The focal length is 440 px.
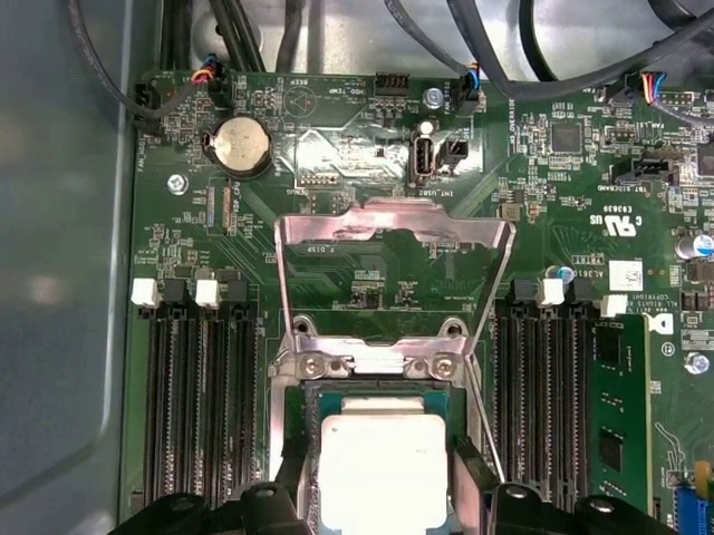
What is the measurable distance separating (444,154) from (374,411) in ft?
0.311

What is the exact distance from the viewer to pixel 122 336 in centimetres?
15.6

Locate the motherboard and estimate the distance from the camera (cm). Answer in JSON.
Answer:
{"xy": [369, 145], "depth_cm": 16.6}

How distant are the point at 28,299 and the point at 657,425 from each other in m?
0.209

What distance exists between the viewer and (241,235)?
162mm

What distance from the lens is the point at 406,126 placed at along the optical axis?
6.58 inches

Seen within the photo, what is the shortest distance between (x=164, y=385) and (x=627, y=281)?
0.174 meters

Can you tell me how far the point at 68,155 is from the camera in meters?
0.128

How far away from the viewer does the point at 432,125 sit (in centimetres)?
15.7

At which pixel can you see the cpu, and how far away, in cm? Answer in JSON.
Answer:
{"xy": [385, 458], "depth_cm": 14.7}

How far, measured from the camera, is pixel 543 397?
0.159 metres

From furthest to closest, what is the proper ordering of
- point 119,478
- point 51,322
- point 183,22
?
point 183,22, point 119,478, point 51,322

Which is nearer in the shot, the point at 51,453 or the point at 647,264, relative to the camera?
the point at 51,453

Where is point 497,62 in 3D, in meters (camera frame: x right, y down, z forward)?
(0.045, -0.067, 0.140)

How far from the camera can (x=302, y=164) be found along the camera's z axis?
0.165 metres

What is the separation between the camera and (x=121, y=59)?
6.05 inches

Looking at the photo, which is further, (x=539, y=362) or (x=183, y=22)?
(x=183, y=22)

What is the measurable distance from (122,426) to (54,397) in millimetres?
38

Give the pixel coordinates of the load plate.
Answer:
[393,216]

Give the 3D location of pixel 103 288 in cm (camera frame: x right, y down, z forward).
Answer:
(-8.4, 0.5, 14.8)
